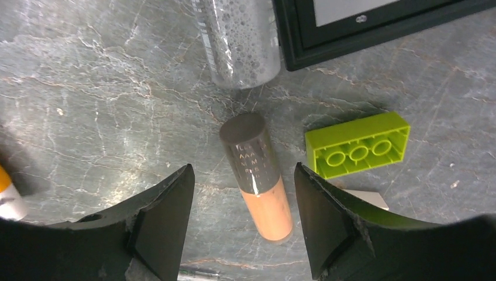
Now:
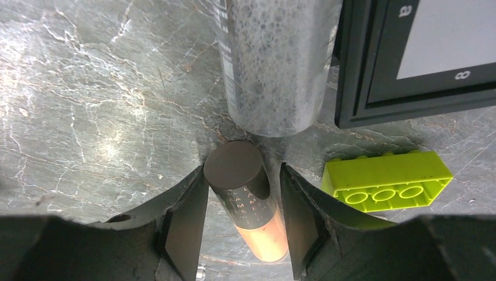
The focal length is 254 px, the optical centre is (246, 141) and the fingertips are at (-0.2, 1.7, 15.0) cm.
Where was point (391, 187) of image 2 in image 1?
[361, 142]
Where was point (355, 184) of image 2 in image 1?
[330, 143]
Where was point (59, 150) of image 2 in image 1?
[85, 146]
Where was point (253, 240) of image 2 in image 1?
[264, 210]
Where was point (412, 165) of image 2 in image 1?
[375, 122]
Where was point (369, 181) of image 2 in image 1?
[341, 139]
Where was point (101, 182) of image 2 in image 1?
[118, 176]
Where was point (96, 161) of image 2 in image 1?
[114, 153]
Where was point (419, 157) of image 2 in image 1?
[381, 117]
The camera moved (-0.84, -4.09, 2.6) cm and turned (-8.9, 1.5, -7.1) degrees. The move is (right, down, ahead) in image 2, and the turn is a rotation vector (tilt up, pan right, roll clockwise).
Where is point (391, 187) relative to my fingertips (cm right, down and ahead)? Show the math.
Match in image 1: (361, 142)
Lens distortion: small
With the camera's turn undone = (361, 142) rotated by (8.9, -1.5, 7.1) degrees = (355, 116)
Disparity in y = 116 - 187 = -71 px
Pixels from centre = 116 - 141 = -25 px
Depth = (focal length * move down - pixels from centre * move ahead) / disparity = (254 * (-4.09) - (-25) * 2.6) / (-71) = (-1038.86 - (-65)) / (-71) = -973.86 / (-71) = 13.7 cm
Right of the camera = (x - centre x) * depth / focal length = (391 - 246) * 13.7 / 254 = 7.8 cm
Down from the camera = (y - centre y) * depth / focal length = (187 - 141) * 13.7 / 254 = 2.5 cm
From the fingertips = (right, down, depth) - fingertips = (7.8, 2.5, 13.7) - (-0.2, 1.7, 15.0) = (8.0, 0.8, -1.3) cm
Would closing now pinch that exact spot? no
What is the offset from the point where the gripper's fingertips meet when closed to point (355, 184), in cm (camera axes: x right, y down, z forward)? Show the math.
Match in image 1: (330, 143)
Lens distortion: small
With the camera's turn undone = (330, 143) rotated by (8.9, -1.5, 7.1) degrees = (325, 114)
Disparity in y = 114 - 184 = -70 px
Pixels from centre = 114 - 141 = -27 px
Depth = (focal length * move down - pixels from centre * move ahead) / disparity = (254 * (-4.09) - (-27) * 2.6) / (-70) = (-1038.86 - (-70.2)) / (-70) = -968.66 / (-70) = 13.8 cm
Right of the camera = (x - centre x) * depth / focal length = (355 - 246) * 13.8 / 254 = 5.9 cm
Down from the camera = (y - centre y) * depth / focal length = (184 - 141) * 13.8 / 254 = 2.3 cm
From the fingertips = (right, down, depth) - fingertips = (5.9, 2.3, 13.8) - (-0.2, 1.7, 15.0) = (6.1, 0.6, -1.2) cm
Would closing now pinch that exact spot? no
